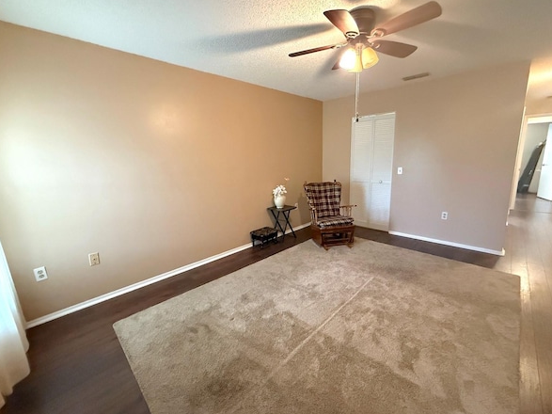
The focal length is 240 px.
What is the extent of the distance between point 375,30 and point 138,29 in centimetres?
187

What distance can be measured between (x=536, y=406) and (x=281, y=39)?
3083mm

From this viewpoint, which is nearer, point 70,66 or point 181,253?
point 70,66

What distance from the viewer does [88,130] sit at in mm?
2208

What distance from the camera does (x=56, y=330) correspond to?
209cm

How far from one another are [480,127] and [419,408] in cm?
340

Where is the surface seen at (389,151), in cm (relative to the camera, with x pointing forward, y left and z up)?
(399, -194, 94)

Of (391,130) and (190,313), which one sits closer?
(190,313)

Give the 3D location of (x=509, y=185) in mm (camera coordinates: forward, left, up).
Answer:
(2981, -2986, 274)

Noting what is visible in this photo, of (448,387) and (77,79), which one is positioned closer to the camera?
(448,387)

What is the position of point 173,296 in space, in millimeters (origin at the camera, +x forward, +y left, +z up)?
(2510, 1065, -933)

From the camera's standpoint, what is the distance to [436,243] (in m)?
3.67

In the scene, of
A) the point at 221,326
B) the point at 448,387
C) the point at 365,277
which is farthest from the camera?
the point at 365,277

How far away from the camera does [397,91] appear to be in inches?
146

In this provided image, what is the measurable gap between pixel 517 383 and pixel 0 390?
3109 millimetres

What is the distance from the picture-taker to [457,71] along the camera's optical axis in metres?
3.05

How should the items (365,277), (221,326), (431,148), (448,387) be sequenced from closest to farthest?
(448,387)
(221,326)
(365,277)
(431,148)

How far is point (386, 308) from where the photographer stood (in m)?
2.18

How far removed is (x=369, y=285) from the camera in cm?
256

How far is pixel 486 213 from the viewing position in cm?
320

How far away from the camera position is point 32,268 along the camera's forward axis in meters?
2.09

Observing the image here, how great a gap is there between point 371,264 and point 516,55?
9.26 feet

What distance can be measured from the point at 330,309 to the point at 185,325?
1287 millimetres
